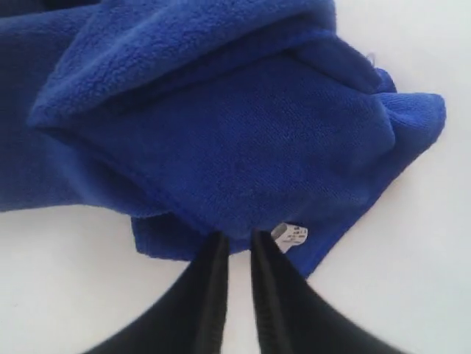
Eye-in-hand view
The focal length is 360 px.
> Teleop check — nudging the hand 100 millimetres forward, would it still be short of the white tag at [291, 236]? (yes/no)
No
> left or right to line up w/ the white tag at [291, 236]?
Right
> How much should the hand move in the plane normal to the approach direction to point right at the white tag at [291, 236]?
Right: 30 millimetres and down: 37 millimetres
